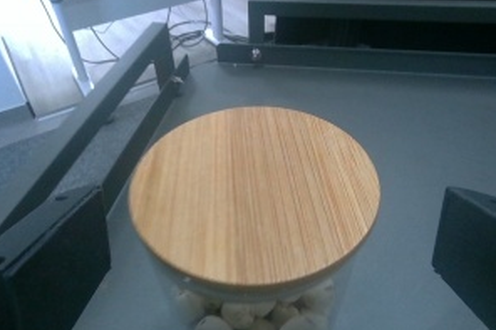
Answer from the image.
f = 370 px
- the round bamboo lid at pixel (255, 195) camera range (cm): 9.4
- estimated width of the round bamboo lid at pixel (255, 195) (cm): 6.3
